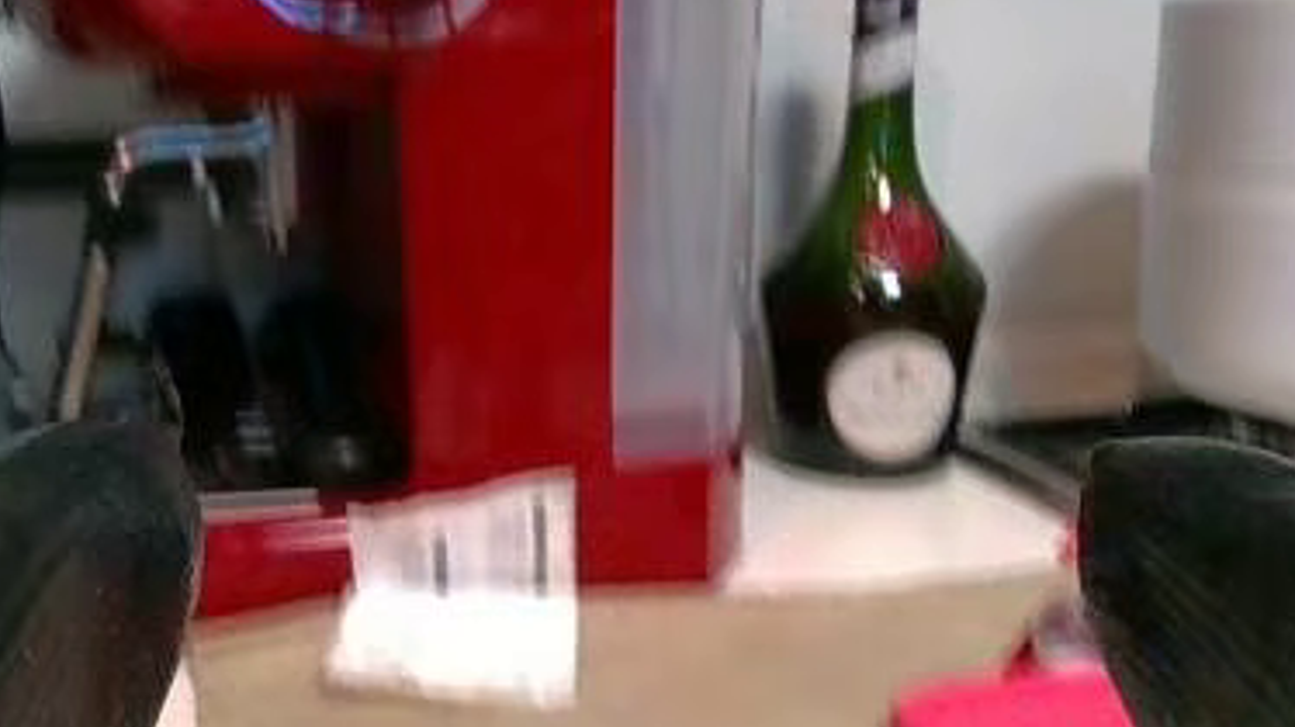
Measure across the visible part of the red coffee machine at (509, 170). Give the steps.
Physical span ≈ 21.2 cm
Edge pixels: (115, 150), (748, 183)
Apparent span = √((748 − 115)² + (183 − 150)²) = 634 px
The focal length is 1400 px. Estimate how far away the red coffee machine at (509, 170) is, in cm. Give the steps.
Distance = focal length × physical span ÷ apparent span = 1400 × 21.2 ÷ 634 = 46.8 cm
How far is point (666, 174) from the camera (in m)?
0.462
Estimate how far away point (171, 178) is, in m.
0.462
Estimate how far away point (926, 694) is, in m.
0.253
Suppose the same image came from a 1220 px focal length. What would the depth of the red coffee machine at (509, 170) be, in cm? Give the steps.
Distance = focal length × physical span ÷ apparent span = 1220 × 21.2 ÷ 634 = 40.8 cm
